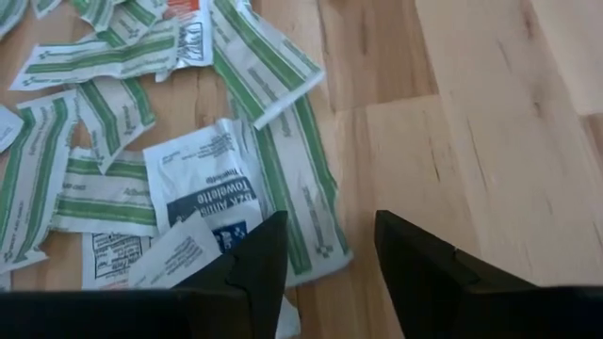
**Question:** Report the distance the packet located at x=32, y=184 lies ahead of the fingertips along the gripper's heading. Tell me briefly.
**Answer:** Roughly 0.038m ahead of the tips.

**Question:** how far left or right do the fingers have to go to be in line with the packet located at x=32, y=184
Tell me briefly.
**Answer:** Looks like 0.142m left.

